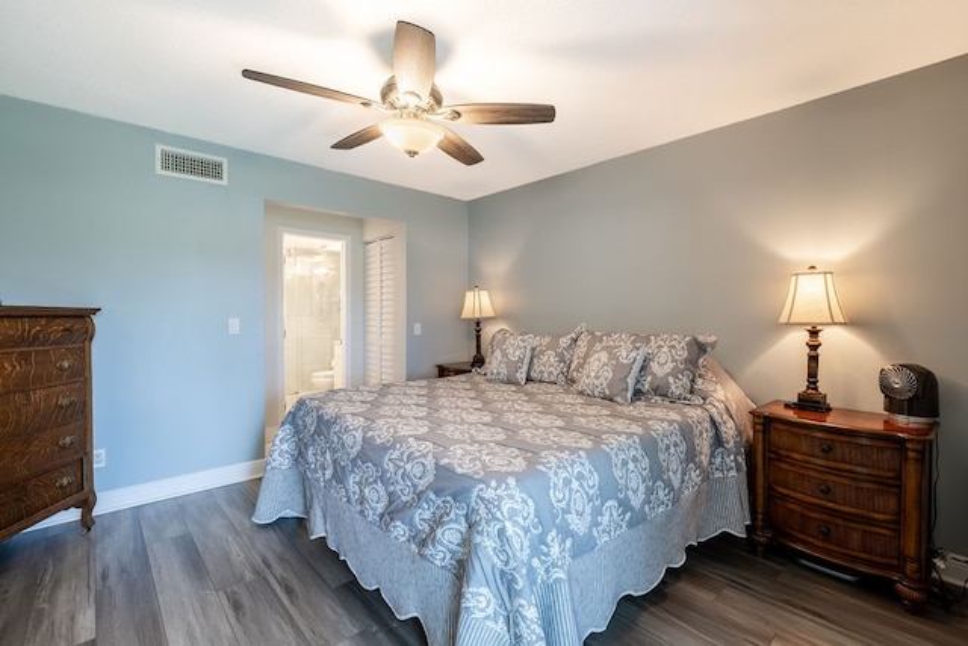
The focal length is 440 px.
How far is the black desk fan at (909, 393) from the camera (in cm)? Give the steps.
Opposite edges: (879, 390), (939, 390)
Actual span: about 26.8 cm
Span in the image = 939 - 879 = 60 px
Depth = focal length * actual span / span in the image = 440 * 26.8 / 60 = 196.5 cm
